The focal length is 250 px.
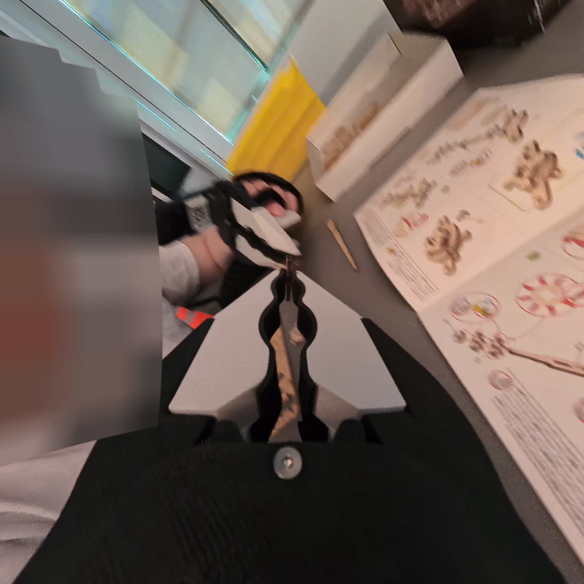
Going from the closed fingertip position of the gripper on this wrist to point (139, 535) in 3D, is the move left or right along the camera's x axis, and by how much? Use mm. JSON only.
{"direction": "left", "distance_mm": 24}

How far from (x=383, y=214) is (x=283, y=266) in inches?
4.14

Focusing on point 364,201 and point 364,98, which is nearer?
point 364,201

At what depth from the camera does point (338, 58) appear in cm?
214.5

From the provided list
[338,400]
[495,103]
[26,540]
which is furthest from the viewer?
[26,540]

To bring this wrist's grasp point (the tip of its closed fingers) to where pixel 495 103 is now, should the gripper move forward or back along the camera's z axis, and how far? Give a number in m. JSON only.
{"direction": "forward", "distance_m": 0.027}

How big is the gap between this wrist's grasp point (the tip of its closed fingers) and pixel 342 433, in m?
0.107

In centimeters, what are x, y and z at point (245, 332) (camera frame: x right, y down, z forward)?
(-1.7, 1.5, 8.8)

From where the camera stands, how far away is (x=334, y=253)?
276 millimetres

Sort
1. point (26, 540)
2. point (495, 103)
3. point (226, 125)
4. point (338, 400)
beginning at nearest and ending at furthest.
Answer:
point (338, 400), point (495, 103), point (26, 540), point (226, 125)

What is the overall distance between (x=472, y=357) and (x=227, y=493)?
13.9 cm

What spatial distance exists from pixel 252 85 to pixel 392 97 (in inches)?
104.69

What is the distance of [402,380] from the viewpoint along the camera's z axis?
0.234 feet

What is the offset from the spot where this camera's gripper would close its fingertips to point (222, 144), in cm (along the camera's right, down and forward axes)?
(-72.6, -153.7, 242.5)

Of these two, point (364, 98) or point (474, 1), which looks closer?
point (474, 1)

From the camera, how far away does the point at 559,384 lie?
0.104 meters

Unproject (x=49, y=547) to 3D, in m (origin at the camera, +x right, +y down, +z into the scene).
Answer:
(-0.042, 0.045, 0.043)

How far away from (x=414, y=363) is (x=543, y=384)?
0.264 feet

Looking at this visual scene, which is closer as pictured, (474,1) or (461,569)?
(461,569)

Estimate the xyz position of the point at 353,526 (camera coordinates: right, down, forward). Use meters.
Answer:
(0.011, 0.040, 0.042)

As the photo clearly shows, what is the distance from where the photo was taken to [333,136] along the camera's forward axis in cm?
41.9

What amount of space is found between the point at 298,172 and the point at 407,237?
37.0cm

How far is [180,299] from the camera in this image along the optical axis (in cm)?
49.5

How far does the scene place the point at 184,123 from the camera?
2424mm

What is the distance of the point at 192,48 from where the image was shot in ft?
6.938

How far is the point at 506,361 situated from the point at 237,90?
3013mm

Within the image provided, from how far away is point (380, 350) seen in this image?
0.081m
